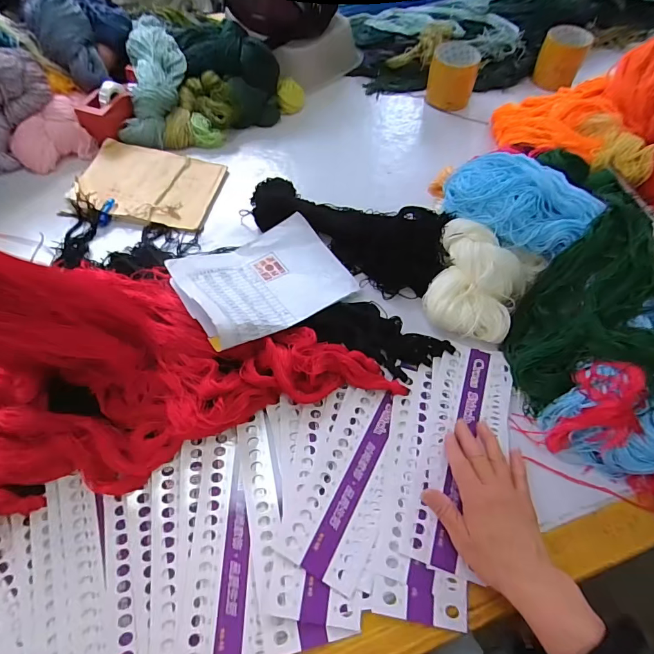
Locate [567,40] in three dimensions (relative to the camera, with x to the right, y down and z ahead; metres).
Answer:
(0.461, -0.550, 0.760)

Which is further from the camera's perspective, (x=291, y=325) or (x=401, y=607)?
(x=291, y=325)

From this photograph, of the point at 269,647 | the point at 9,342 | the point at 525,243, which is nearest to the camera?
the point at 9,342

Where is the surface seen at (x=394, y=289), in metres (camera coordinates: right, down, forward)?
(0.091, -0.050, 0.536)

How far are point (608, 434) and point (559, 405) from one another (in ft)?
0.167

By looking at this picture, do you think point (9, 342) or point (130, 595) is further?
point (130, 595)

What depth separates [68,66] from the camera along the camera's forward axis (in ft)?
2.201

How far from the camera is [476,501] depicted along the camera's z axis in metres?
0.361

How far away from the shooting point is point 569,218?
1.548ft

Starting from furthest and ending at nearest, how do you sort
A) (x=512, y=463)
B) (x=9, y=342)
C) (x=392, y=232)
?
(x=392, y=232) > (x=512, y=463) > (x=9, y=342)

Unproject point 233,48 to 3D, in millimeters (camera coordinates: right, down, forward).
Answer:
(-159, -472, 671)

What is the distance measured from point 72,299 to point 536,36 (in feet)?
3.330

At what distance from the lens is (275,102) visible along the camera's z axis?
2.345 feet

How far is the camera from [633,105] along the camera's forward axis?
54.3 centimetres

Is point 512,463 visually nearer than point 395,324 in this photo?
Yes

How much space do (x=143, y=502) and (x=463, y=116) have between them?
0.816 metres

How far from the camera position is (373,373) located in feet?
1.514

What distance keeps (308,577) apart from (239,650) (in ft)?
0.260

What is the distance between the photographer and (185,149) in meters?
0.687

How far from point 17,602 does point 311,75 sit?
881 millimetres

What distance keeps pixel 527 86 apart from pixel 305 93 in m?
0.439

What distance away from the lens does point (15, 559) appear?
377 millimetres

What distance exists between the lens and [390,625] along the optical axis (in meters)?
0.353
